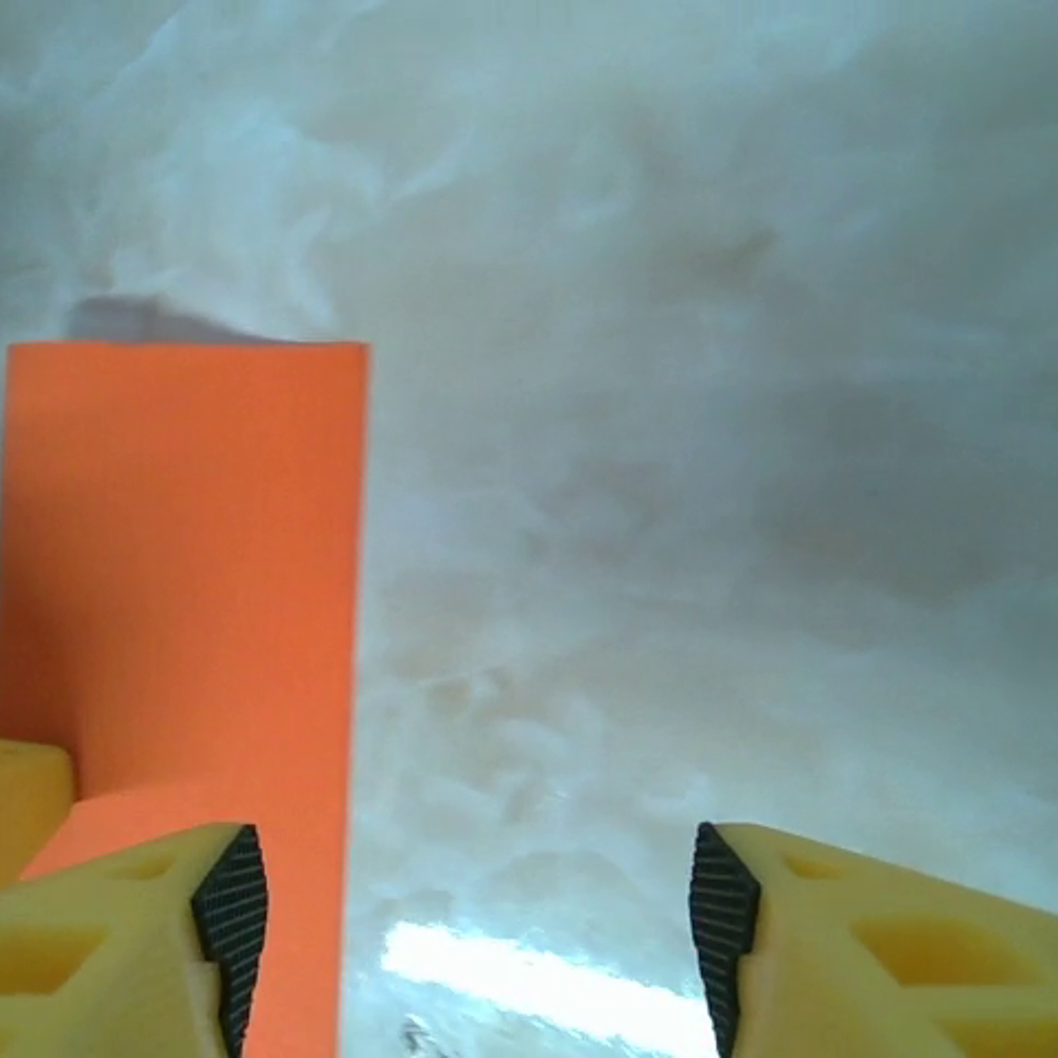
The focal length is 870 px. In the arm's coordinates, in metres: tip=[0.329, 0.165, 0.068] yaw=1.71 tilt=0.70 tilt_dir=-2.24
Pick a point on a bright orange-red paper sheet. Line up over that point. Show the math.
Bright orange-red paper sheet: at (181, 512)
Spot straight below the gripper: (654, 761)
Gap right in the image ≈ -0.104 m
Gap up in the image ≈ 0.045 m
Image right, in the arm's axes = (cos(yaw), sin(yaw)) = (cos(1.71), sin(1.71)) = (-0.139, 0.990)
Image up, in the arm's axes = (-sin(yaw), cos(yaw)) = (-0.990, -0.139)
Move = gap right · image right + gap up · image up = -0.104 · (-0.139, 0.990) + 0.045 · (-0.990, -0.139) = (-0.030, -0.109) m
Goal = tip + move = (0.329, 0.165) + (-0.030, -0.109) = (0.299, 0.056) m
Distance to move = √((-0.030)² + (-0.109)²) = 0.113 m
Lined up already (within 0.02 m)? 0.113 ≥ 0.02, so no
